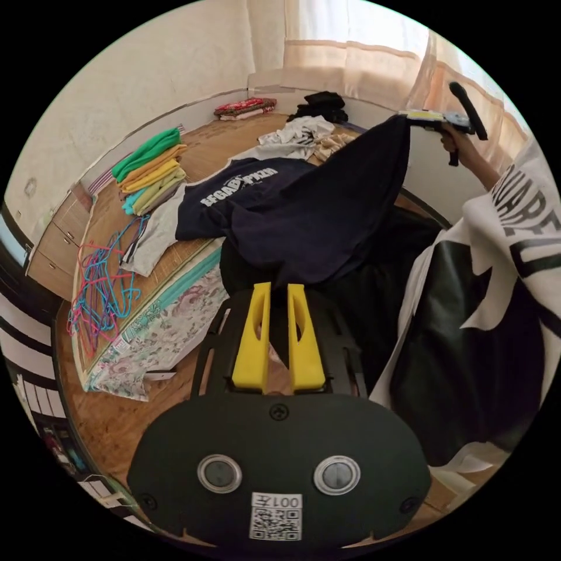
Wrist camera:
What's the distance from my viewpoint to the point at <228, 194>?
46.0 centimeters
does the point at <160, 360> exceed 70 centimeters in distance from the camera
no
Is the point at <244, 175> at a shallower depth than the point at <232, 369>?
no
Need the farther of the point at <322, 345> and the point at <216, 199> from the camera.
the point at <216, 199>
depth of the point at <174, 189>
50.8 centimeters
